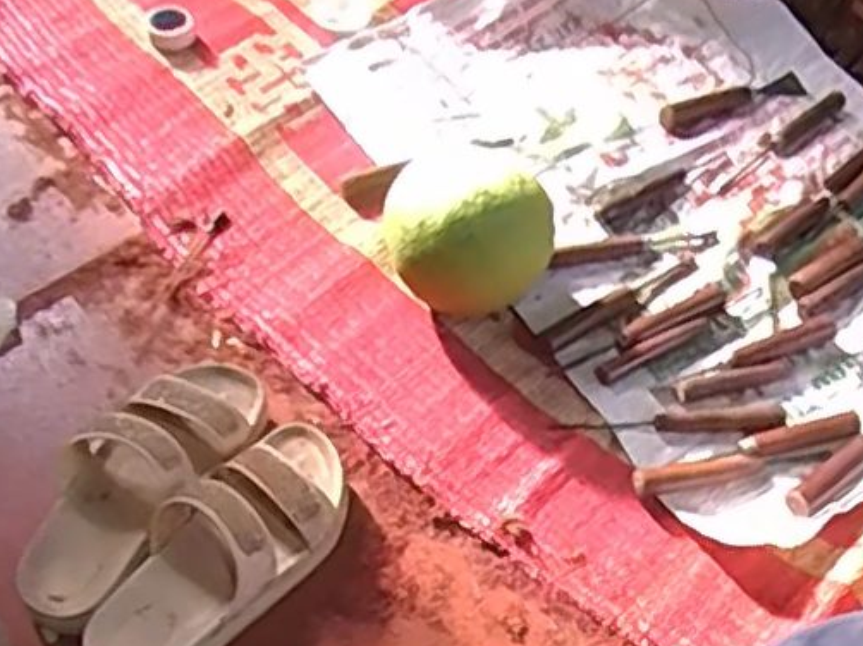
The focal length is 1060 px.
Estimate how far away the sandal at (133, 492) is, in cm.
76.7
